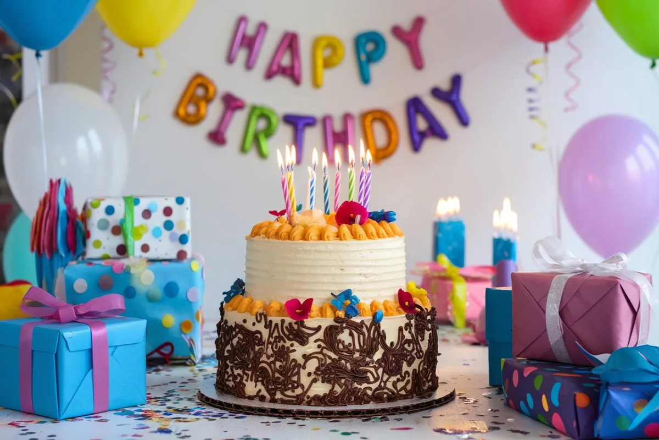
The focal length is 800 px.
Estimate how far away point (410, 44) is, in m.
4.648
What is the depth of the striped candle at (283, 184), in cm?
263.9
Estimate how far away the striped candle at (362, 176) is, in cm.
265.6
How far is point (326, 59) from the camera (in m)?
4.652
